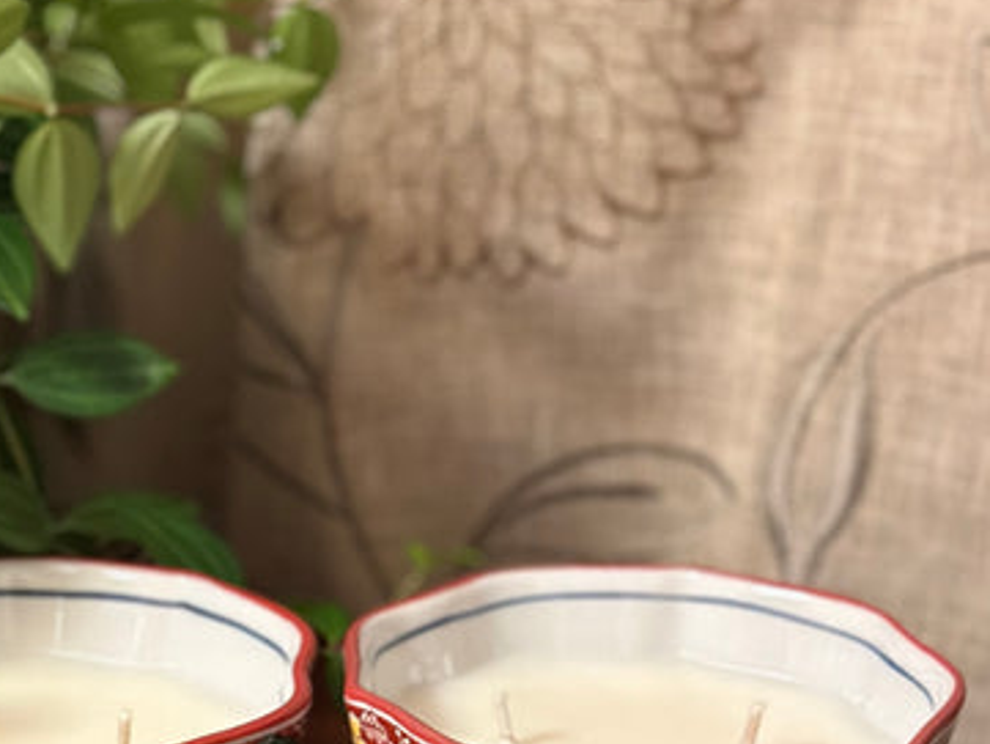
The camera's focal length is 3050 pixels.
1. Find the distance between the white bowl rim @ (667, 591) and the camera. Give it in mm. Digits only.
687
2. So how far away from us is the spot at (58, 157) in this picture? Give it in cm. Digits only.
68.8
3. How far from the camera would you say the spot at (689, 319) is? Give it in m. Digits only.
0.767
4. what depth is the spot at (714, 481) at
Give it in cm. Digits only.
77.3
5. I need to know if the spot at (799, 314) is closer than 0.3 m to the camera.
no
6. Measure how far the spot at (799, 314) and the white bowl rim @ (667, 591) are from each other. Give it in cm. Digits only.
9.7
